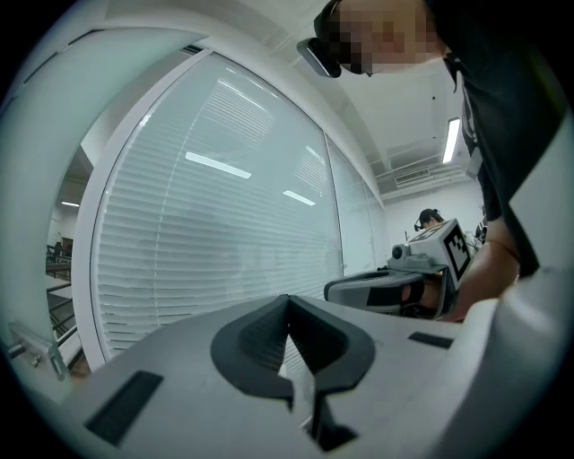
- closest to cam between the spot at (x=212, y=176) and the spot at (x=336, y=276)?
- The spot at (x=212, y=176)
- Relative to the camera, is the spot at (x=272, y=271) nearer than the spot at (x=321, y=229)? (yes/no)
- Yes
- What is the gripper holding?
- The gripper doesn't appear to be holding anything.
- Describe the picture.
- A fisheye view from a gripper shows a person in a dark top leaning over at the right, a device with a black-and-white marker, and a glass partition with blinds in a white room.
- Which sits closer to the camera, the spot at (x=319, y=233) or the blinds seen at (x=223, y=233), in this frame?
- The blinds seen at (x=223, y=233)
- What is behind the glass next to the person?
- White horizontal blinds.
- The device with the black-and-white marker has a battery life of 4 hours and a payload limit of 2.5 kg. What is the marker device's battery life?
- 4 hours
